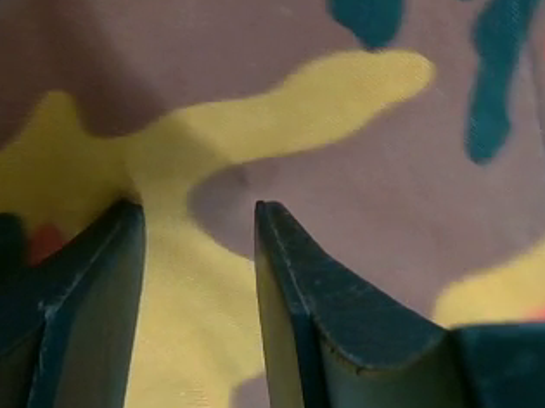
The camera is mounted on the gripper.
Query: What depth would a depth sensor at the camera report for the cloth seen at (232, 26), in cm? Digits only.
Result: 14.4
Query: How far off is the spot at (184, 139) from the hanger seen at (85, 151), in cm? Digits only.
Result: no hanger visible
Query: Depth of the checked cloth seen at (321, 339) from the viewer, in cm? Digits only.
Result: checked cloth not found
